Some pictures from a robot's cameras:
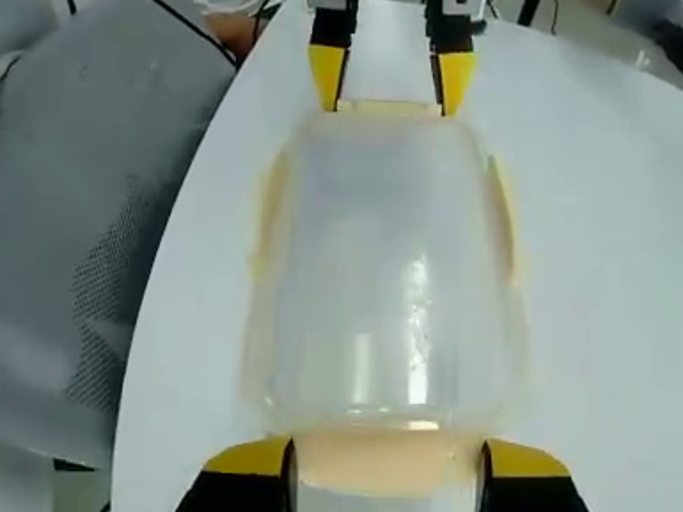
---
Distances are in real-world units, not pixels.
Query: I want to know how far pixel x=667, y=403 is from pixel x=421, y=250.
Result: 264 millimeters
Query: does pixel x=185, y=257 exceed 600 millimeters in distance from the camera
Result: nope
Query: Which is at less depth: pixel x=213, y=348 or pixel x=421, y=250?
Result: pixel x=421, y=250
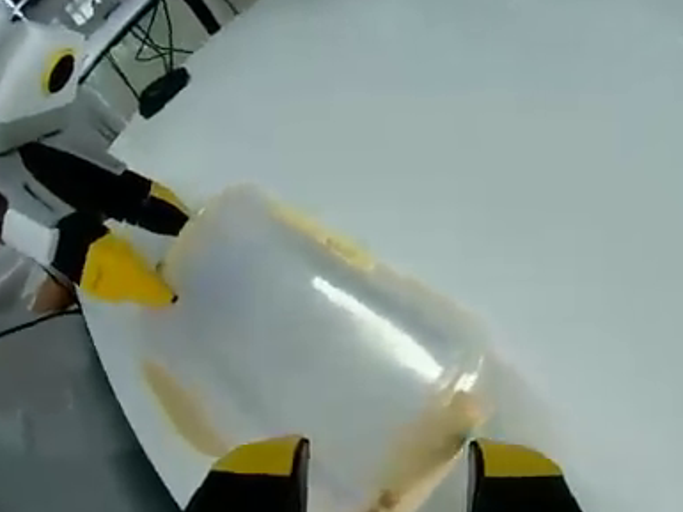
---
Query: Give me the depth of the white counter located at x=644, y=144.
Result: 187 millimeters
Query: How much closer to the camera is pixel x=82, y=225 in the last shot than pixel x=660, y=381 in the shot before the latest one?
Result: 64 millimeters
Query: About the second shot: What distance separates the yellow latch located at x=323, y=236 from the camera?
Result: 258 millimeters
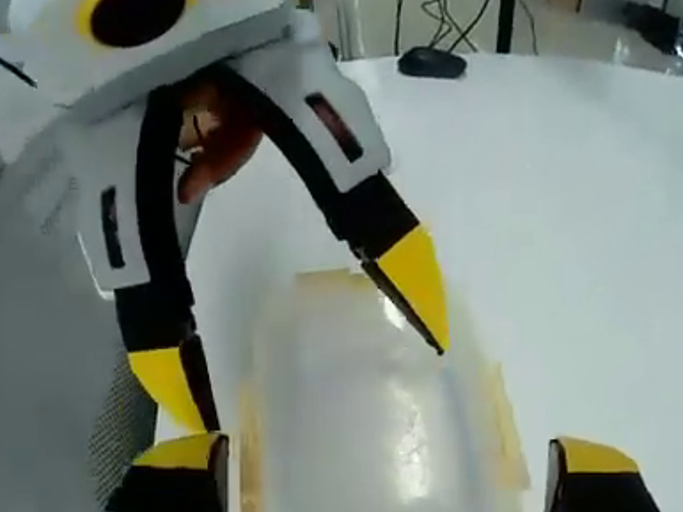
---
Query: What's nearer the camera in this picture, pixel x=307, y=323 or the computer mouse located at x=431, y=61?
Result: pixel x=307, y=323
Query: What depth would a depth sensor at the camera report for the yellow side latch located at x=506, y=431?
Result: 188 millimeters
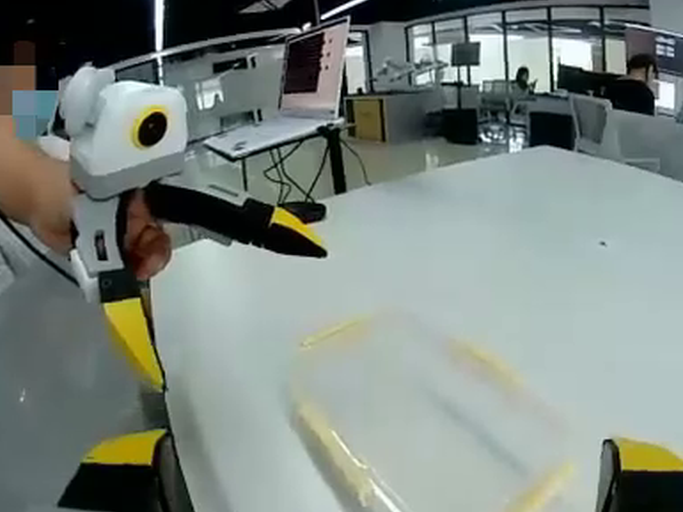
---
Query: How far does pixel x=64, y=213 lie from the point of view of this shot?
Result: 211 millimeters
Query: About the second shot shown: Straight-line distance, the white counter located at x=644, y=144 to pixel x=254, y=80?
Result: 410 millimeters
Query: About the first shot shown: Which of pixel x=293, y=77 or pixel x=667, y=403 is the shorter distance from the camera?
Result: pixel x=667, y=403
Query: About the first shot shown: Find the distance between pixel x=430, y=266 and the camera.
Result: 195 millimeters
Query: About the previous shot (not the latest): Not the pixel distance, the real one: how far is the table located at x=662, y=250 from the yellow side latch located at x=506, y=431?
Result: 234 millimeters
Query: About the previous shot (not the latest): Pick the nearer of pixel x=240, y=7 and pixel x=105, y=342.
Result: pixel x=240, y=7
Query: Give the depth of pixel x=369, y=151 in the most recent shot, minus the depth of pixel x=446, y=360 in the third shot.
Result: 4402 millimeters
